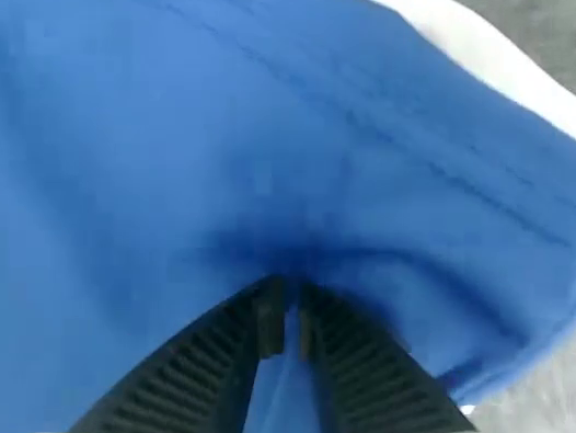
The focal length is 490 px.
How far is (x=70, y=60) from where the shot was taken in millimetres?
125

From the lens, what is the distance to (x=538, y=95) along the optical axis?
0.126 metres

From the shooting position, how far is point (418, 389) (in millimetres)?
91

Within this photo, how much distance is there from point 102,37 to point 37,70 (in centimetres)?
1.9

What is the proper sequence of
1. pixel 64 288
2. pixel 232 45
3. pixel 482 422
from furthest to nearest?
pixel 482 422 → pixel 64 288 → pixel 232 45

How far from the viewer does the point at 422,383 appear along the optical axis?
0.304 feet

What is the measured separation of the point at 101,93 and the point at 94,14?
0.018 m

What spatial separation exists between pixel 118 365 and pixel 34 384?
0.080ft

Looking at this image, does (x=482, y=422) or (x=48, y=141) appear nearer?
(x=48, y=141)

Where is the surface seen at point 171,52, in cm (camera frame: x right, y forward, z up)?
(-2.8, 12.1, 4.0)

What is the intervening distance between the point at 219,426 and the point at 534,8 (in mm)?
131

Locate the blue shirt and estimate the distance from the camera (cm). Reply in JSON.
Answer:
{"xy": [230, 114], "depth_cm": 12.2}

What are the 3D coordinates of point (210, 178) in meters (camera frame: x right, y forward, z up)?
(-0.020, 0.129, 0.010)

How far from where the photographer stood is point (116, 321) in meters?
0.142

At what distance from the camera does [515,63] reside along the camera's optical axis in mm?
126

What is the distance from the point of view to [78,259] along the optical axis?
13.8cm

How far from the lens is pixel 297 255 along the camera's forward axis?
13.1cm
